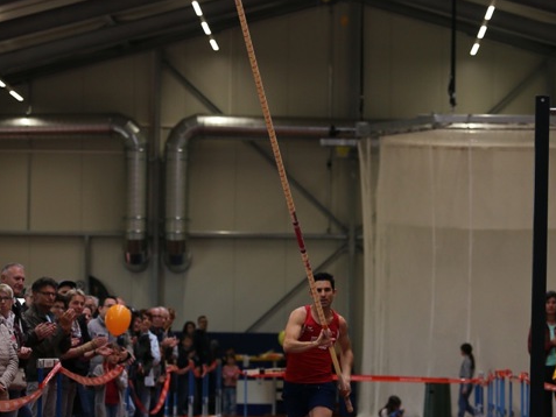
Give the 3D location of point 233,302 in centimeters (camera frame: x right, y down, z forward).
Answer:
(-90, 190, 3034)

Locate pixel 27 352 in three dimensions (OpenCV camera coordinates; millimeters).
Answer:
(-2090, 1202, 12533)

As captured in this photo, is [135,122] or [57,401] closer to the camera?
[57,401]

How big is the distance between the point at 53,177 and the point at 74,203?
2.21ft

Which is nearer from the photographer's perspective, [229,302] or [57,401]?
[57,401]

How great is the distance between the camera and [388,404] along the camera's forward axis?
24470 millimetres

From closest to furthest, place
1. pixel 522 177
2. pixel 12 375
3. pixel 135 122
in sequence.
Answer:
pixel 12 375 → pixel 522 177 → pixel 135 122

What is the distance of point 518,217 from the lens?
25.3 metres

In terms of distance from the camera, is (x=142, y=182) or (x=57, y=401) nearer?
(x=57, y=401)

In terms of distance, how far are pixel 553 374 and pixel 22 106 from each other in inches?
623

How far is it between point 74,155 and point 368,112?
602 cm

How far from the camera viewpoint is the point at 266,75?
3015 cm

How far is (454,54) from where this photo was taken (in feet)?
89.7

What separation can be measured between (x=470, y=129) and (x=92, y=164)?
8.73m

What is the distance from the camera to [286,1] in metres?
29.9

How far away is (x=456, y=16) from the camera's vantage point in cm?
2849

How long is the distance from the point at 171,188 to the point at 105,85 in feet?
8.54

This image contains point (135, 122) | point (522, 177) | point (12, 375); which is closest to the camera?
point (12, 375)

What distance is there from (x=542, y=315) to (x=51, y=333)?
5.59 m

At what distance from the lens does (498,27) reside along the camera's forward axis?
28.7 metres

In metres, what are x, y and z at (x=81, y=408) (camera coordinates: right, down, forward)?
(-2.04, 2.07, 15.50)

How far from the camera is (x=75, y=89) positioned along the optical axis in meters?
30.4

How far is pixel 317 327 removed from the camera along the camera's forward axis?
37.9 ft
